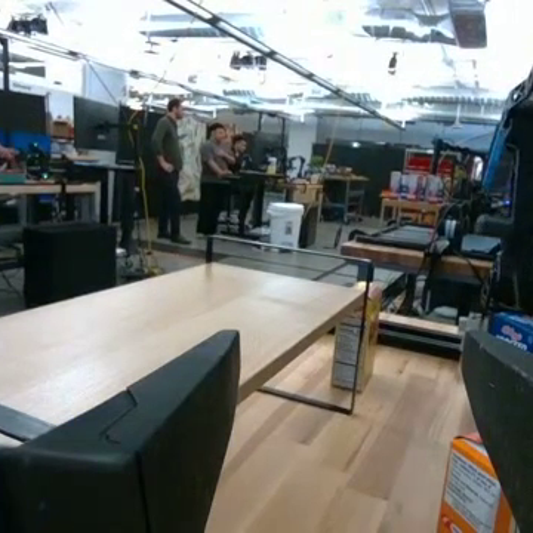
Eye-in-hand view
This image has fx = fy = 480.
- the orange box seen at (x=470, y=490) distance (gripper tips): 20.7 cm.
